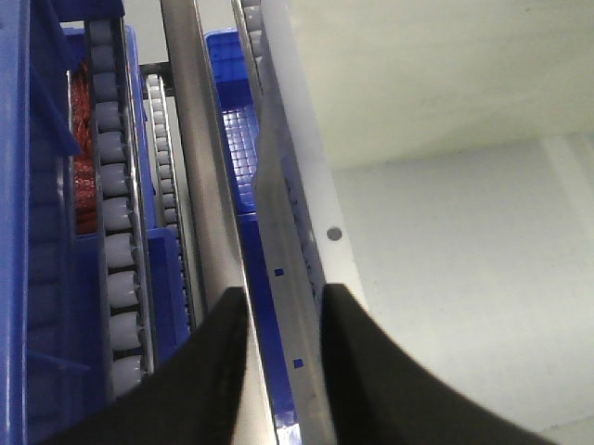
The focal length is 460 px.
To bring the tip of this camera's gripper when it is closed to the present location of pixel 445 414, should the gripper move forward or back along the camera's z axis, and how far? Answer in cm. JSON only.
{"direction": "back", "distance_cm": 5.6}

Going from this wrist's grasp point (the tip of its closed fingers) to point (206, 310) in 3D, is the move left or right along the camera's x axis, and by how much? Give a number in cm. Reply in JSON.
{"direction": "left", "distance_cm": 6.6}

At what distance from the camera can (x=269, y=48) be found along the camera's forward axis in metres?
0.254

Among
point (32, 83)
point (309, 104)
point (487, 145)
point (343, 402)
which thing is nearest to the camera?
point (343, 402)

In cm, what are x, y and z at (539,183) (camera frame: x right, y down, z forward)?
(25.1, -1.9, 45.4)

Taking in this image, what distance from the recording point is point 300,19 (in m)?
0.268

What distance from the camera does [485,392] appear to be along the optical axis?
36.5cm

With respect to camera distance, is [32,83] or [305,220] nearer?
[305,220]

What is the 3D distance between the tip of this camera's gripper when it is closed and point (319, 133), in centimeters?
13.2

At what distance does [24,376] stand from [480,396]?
0.321 metres

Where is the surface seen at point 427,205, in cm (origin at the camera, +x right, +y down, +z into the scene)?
(13.5, 0.3, 43.5)

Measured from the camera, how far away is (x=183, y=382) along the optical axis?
73mm

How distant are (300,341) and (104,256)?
7.37 inches

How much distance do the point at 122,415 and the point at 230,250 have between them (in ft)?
1.069

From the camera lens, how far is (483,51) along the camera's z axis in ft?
1.037

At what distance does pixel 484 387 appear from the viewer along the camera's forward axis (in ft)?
1.202

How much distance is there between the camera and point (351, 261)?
20.3 centimetres

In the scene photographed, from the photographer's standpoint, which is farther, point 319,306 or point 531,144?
point 531,144

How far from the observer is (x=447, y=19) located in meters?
0.283

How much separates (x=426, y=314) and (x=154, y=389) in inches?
13.87

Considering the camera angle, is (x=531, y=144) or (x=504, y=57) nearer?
(x=504, y=57)

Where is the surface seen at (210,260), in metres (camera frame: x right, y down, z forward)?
(-0.063, 0.049, 0.383)

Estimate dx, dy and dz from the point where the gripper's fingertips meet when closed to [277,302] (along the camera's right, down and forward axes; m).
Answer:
(-0.006, 0.054, 0.262)

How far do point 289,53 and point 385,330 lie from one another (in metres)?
0.241

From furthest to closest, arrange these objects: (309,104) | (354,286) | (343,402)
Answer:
(309,104) > (354,286) > (343,402)

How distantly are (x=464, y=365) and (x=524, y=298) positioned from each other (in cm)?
8.5

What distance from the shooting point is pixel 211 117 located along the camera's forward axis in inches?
17.67
